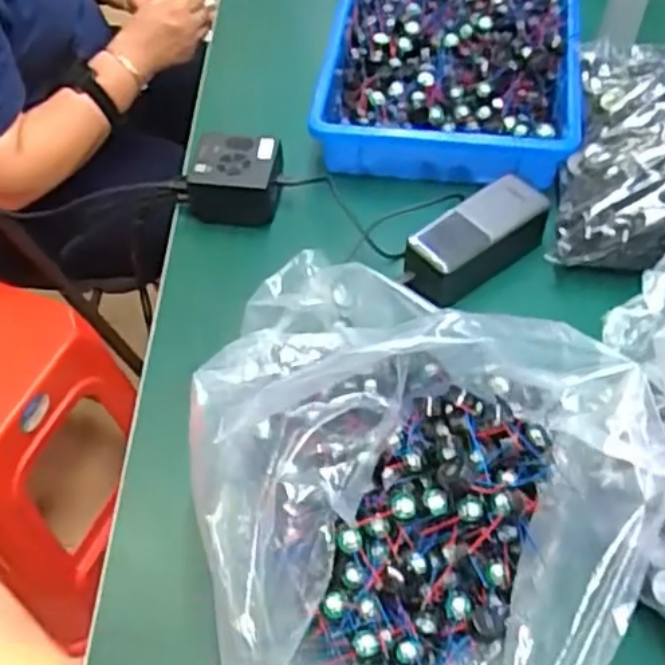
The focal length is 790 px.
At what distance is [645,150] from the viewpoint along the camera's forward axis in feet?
2.255

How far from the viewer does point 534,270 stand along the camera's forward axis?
0.707 meters

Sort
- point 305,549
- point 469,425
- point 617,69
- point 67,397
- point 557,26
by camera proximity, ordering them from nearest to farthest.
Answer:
1. point 305,549
2. point 469,425
3. point 617,69
4. point 557,26
5. point 67,397

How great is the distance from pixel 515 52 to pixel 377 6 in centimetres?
18.5

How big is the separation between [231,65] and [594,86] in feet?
1.604

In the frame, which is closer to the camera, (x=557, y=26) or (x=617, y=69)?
(x=617, y=69)

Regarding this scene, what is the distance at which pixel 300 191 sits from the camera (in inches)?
30.92

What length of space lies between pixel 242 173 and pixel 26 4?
1.509ft

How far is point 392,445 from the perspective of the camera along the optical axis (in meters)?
0.495

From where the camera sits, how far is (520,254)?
0.733 metres

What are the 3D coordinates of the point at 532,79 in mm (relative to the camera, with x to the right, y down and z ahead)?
(199, -248, 840)

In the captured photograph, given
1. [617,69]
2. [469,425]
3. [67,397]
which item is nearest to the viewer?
[469,425]

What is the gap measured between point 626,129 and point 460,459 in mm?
386

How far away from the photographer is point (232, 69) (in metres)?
1.063

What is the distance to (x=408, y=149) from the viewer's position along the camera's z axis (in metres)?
0.786

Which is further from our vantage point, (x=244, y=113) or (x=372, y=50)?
(x=244, y=113)

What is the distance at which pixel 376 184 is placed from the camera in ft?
2.700

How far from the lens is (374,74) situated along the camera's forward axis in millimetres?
868

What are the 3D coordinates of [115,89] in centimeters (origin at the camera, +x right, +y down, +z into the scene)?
(-27.9, -30.7, 105.6)

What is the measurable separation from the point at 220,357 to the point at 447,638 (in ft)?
0.803

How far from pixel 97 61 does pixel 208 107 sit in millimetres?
147

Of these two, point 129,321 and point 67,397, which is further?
point 129,321

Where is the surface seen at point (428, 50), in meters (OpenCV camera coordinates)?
(0.099, -0.291, 0.882)
